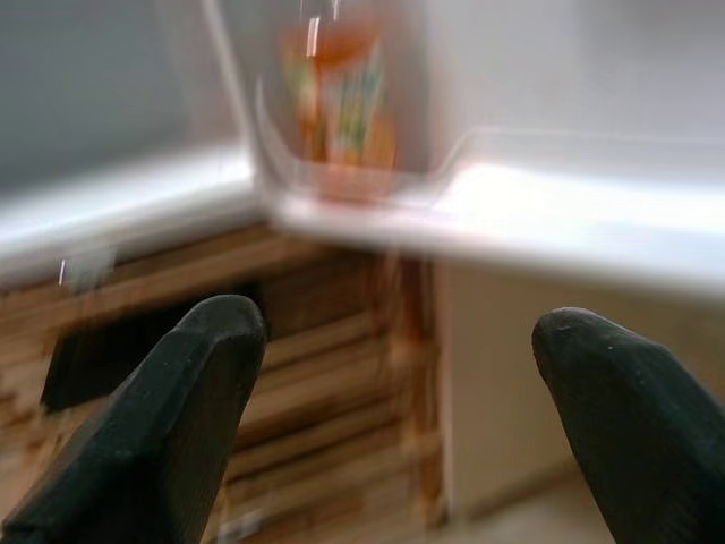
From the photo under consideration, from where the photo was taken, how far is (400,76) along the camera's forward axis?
0.26 m

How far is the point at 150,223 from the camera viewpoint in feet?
1.35

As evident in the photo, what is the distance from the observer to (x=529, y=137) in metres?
0.24

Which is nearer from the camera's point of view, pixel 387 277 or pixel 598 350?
pixel 598 350

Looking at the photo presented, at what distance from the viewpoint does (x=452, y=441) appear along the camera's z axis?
0.71 m

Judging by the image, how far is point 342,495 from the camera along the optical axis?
0.83 meters

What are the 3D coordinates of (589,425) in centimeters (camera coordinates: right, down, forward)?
(4.0, 2.8, 8.2)

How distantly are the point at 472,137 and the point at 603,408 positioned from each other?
20.6 cm

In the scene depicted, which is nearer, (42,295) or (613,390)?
(613,390)

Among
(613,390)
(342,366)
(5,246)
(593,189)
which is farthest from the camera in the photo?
(342,366)

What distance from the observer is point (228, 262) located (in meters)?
0.44

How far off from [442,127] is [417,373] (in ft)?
1.23

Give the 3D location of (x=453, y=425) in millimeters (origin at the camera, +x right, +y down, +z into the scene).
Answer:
(126, 223, 664)

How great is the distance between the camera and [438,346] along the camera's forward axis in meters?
0.53

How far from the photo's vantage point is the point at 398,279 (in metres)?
0.49

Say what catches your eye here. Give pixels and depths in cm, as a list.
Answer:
- blurred bottle [340, 91]: 26.7 cm

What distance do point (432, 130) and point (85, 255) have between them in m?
0.32

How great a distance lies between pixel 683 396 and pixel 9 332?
0.51 m
